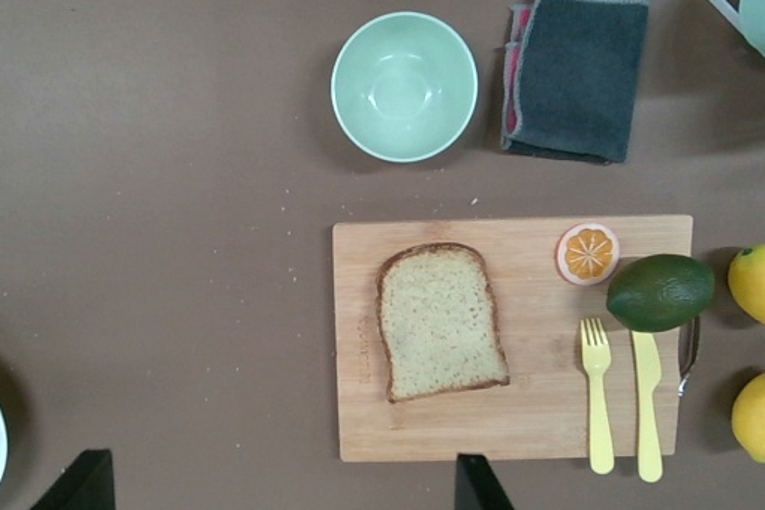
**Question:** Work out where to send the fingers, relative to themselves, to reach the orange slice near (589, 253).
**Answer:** right 25.2cm, up 2.0cm, forward 36.5cm

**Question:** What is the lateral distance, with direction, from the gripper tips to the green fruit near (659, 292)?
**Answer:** right 28.8cm

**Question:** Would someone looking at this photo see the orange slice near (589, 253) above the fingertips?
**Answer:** yes

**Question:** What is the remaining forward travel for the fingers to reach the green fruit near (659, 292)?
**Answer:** 31.2cm

